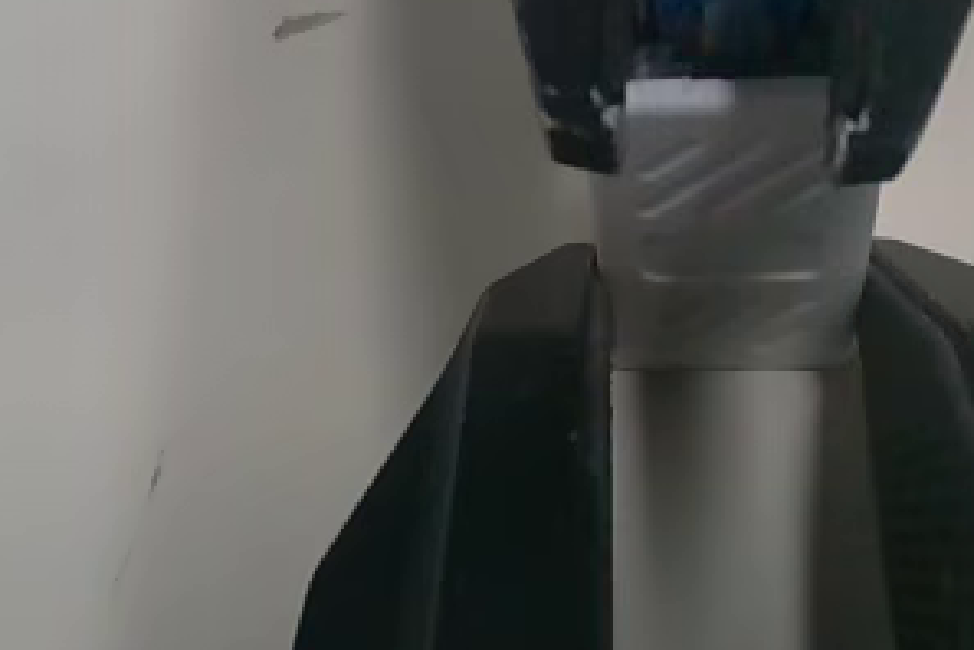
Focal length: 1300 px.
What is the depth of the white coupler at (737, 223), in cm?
8.5
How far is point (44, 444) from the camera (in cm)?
10.7
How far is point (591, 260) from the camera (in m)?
0.089
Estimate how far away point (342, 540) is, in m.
0.068
